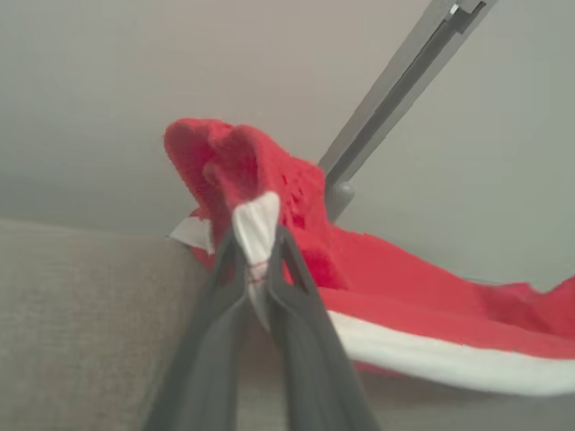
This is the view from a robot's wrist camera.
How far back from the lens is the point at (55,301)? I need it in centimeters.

14.0 cm

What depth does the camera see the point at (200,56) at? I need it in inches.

14.1 in

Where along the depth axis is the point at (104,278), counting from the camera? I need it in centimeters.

15.9 cm

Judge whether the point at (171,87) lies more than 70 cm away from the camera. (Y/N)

N

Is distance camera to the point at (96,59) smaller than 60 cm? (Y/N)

Y

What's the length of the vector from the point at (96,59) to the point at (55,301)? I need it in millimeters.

273 mm

